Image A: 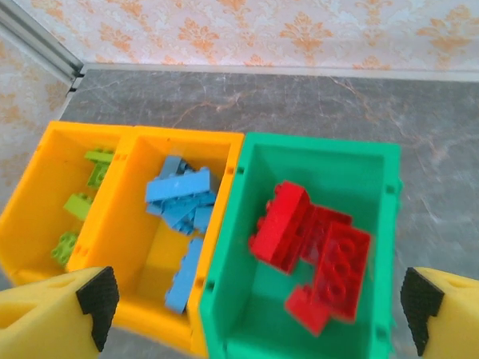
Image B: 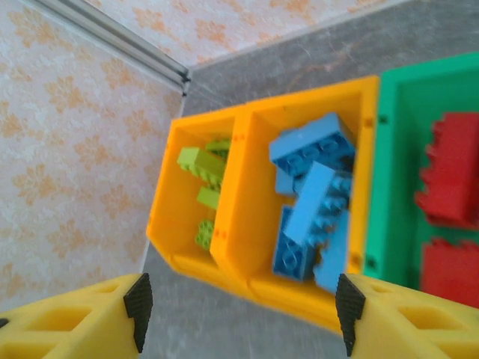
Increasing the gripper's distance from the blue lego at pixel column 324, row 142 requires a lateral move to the left.
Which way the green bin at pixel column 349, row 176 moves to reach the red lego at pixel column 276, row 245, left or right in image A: left.
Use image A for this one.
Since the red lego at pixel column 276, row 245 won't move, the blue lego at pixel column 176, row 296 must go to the right in the image to meet it.
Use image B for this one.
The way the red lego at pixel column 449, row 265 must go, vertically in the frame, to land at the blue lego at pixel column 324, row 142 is up.
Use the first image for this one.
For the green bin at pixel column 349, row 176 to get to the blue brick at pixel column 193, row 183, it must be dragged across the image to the left.
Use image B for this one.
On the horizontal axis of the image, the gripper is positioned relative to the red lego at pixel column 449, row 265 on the left.
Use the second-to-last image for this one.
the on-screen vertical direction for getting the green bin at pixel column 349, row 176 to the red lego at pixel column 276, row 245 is down
